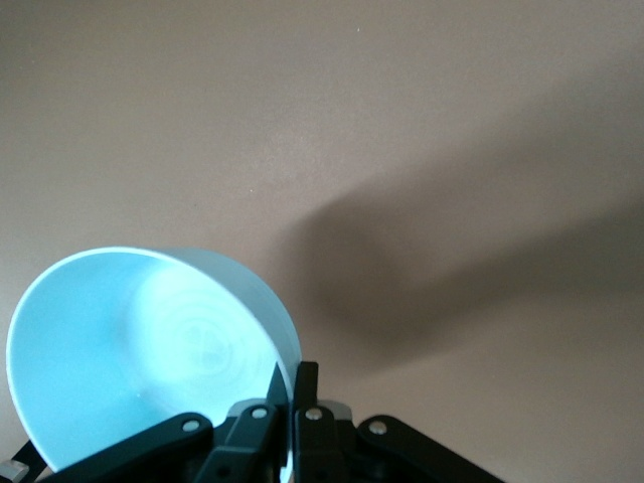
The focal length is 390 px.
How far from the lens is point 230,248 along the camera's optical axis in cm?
29.1

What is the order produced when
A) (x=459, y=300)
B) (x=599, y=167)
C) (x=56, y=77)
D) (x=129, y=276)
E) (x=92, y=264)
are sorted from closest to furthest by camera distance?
(x=92, y=264) → (x=129, y=276) → (x=599, y=167) → (x=459, y=300) → (x=56, y=77)

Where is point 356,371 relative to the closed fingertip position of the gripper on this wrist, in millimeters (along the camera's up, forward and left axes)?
(-35, 121, -34)

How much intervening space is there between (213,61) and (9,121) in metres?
0.201

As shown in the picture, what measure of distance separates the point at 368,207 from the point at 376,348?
0.101 meters

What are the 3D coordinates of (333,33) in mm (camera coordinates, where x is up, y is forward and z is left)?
(127, 234, -5)

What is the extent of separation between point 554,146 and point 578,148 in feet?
0.038

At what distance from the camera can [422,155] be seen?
23.6cm

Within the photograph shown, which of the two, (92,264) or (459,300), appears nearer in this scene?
(92,264)

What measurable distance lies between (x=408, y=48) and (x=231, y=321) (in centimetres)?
18.0

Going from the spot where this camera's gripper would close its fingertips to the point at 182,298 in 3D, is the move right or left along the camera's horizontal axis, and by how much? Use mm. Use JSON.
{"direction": "left", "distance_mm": 52}

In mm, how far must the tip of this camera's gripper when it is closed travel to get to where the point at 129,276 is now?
86

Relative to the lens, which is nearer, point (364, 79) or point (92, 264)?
point (92, 264)

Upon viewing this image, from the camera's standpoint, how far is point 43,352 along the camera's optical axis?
15.0 centimetres

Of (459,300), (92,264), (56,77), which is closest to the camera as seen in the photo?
(92,264)

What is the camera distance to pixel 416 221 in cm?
24.7

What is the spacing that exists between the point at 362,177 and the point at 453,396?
0.535ft

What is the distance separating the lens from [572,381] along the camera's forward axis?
24.3cm

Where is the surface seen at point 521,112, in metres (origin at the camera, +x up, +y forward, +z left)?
(0.073, 0.215, -0.110)

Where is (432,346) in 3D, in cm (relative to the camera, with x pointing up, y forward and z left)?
(-7.0, 26.4, -7.3)

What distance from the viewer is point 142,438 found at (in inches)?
4.15

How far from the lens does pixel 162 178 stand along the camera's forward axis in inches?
11.56

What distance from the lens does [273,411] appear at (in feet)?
0.388

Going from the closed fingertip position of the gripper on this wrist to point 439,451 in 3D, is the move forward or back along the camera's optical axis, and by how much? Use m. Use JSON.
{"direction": "back", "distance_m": 0.064}

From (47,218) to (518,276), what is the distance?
37.6 centimetres

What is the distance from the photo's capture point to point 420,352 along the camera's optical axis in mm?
268

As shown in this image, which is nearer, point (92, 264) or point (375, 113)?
point (92, 264)
